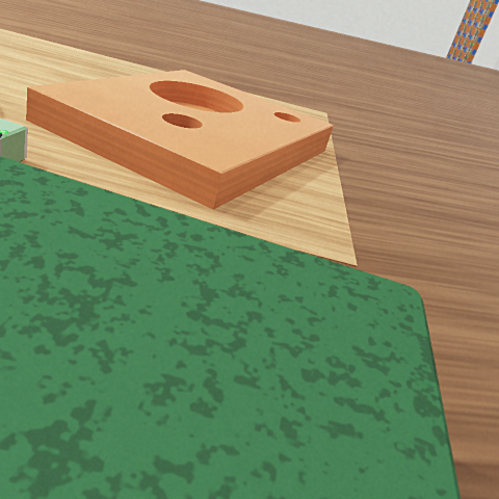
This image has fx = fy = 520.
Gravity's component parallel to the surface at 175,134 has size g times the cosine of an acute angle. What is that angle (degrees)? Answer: 90
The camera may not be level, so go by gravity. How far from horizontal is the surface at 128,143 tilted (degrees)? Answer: 90
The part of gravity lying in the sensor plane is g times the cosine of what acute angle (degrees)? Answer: 29
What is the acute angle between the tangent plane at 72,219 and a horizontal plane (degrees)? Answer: 0
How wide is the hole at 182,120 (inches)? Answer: 0.7
